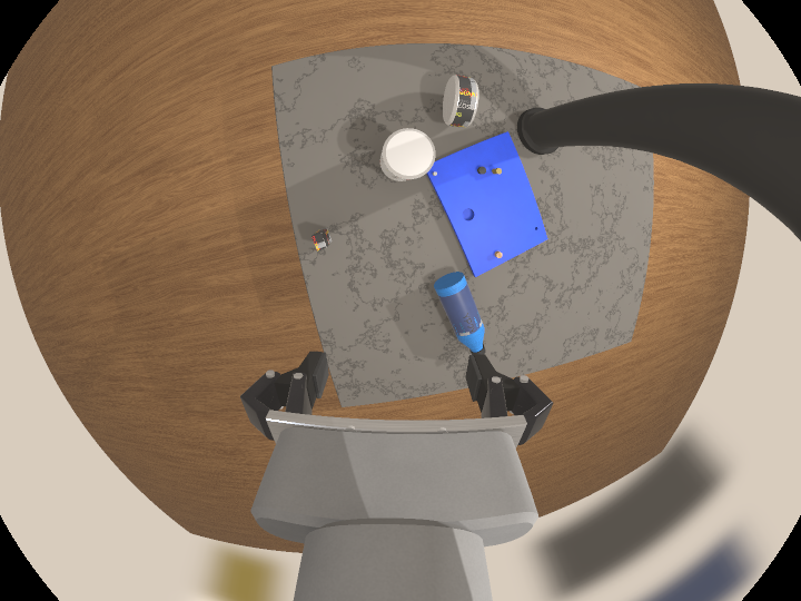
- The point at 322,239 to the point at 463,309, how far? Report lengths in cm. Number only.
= 25.8
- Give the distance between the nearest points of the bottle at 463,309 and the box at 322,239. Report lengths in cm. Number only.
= 19.0
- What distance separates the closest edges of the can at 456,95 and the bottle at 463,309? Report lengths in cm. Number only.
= 24.4
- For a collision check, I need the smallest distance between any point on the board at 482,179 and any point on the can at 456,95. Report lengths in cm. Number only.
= 3.6
